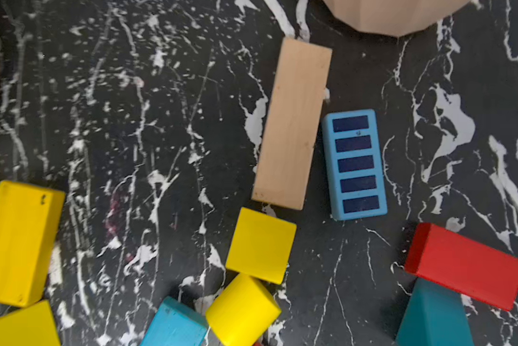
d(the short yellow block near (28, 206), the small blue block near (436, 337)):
22.9 cm
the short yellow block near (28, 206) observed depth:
17.3 cm
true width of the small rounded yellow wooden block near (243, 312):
3.4 cm
